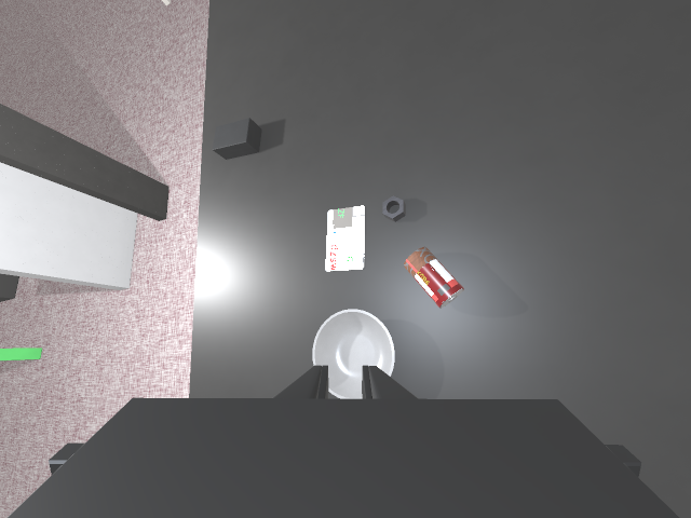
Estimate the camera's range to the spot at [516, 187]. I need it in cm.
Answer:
Roughly 35.0 centimetres from the viewpoint.
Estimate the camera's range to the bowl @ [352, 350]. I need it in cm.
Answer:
Roughly 37.6 centimetres from the viewpoint.
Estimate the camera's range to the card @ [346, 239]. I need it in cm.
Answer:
Roughly 41.7 centimetres from the viewpoint.
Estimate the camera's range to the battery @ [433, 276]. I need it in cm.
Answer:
Roughly 33.0 centimetres from the viewpoint.
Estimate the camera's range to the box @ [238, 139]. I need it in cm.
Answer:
Roughly 49.7 centimetres from the viewpoint.
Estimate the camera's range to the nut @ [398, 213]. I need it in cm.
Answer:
Roughly 38.3 centimetres from the viewpoint.
